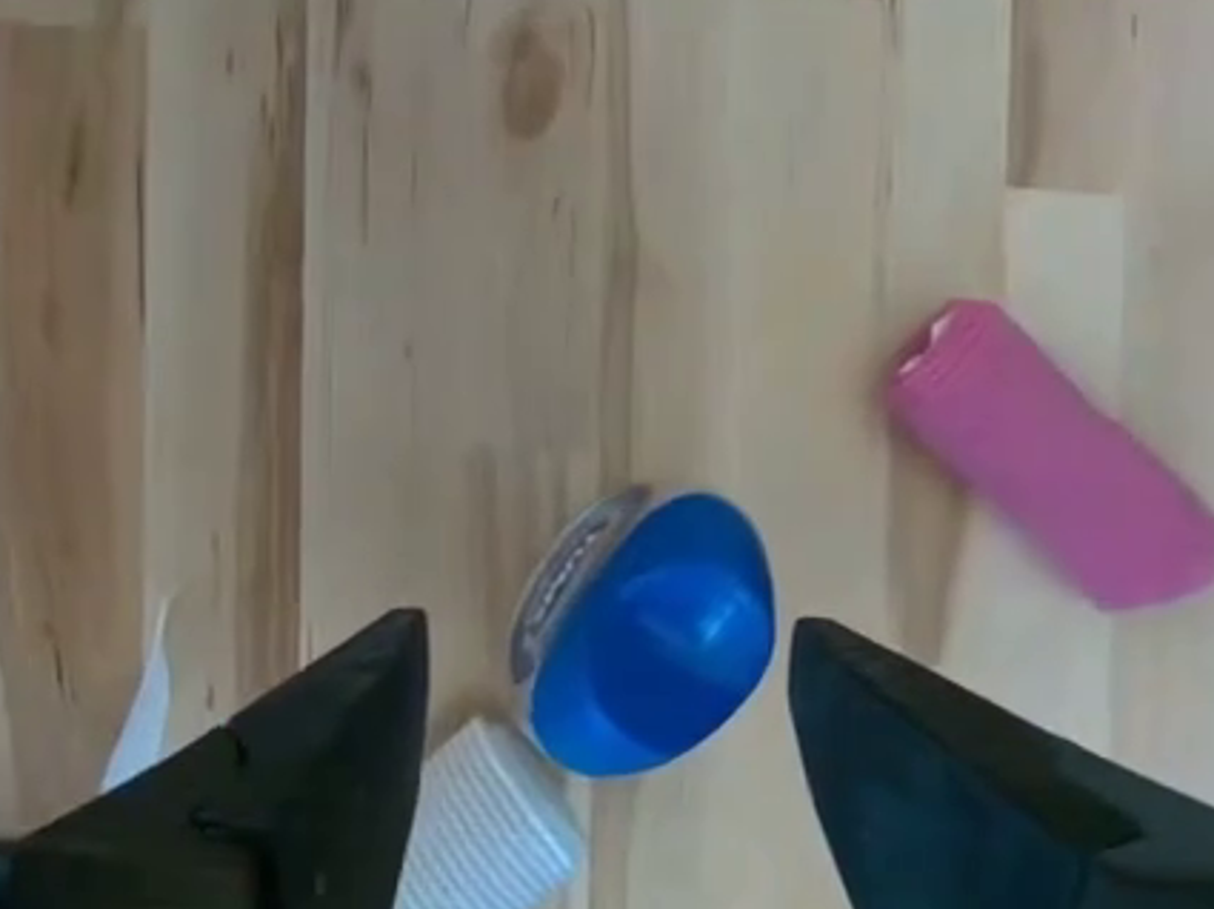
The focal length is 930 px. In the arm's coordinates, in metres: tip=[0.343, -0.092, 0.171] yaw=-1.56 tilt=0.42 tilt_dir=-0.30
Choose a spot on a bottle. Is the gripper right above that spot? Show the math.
Bottle: at (641, 636)
Where the gripper would land: (501, 595)
Offset right in the picture ≈ 0.022 m
Offset up in the picture ≈ -0.005 m
Picture right, in the arm's axes = (cos(yaw), sin(yaw)) = (cos(-1.56), sin(-1.56)) = (0.011, -1.000)
Picture up, in the arm's axes = (-sin(yaw), cos(yaw)) = (1.000, 0.011)
Move = offset right × picture right + offset up × picture up = 0.022 × (0.011, -1.000) + (-0.005) × (1.000, 0.011) = (-0.005, -0.022) m
Target = tip + move = (0.343, -0.092) + (-0.005, -0.022) = (0.338, -0.114) m
Distance to move = √((-0.005)² + (-0.022)²) = 0.023 m
Lined up (within 0.02 m)? 0.023 ≥ 0.02, so no
